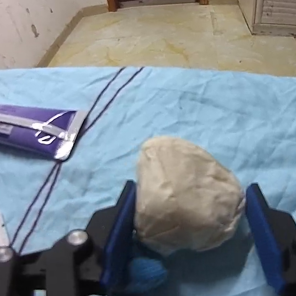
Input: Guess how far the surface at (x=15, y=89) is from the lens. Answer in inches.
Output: about 9.4 inches
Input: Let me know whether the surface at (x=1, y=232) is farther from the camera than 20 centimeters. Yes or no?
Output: no
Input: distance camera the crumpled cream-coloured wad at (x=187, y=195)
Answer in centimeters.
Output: about 10.3 centimeters
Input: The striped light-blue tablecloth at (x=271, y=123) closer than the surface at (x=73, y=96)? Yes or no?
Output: yes
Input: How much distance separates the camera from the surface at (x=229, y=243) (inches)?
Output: about 4.8 inches
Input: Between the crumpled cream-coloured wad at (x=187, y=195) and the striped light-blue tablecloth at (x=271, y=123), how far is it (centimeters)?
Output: about 9.2 centimeters
